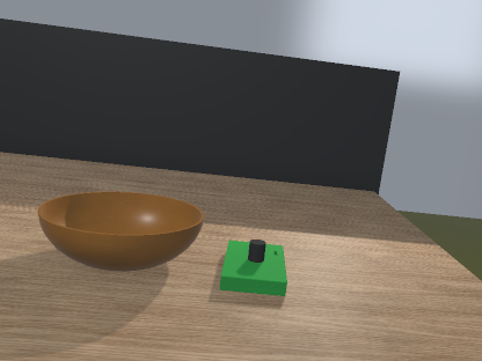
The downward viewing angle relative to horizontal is 11 degrees.
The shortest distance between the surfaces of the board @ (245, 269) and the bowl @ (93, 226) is 40 mm.
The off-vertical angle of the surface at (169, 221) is 33 degrees.
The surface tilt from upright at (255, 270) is 90 degrees.
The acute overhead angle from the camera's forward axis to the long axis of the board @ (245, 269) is 2 degrees.
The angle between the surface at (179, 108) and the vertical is 0 degrees.
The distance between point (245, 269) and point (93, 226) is 211 mm.
